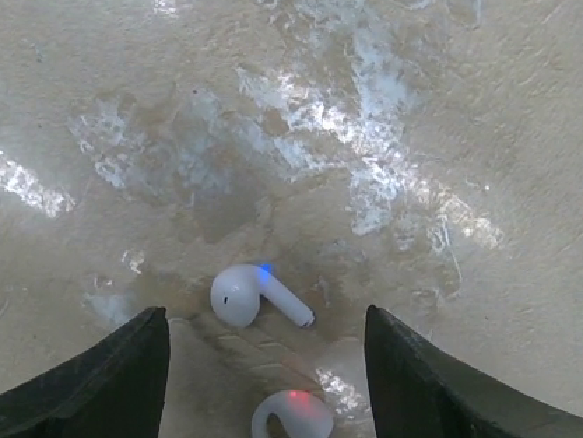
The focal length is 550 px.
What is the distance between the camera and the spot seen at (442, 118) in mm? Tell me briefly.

Somewhere near 164 mm.

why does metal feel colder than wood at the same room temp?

Metal conducts heat away from your skin faster than wood does.

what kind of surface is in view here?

worn, scuffed beige-grey surface

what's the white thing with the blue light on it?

It's a wireless earbud with a short stem.

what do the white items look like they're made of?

They look like smooth, glossy plastic.

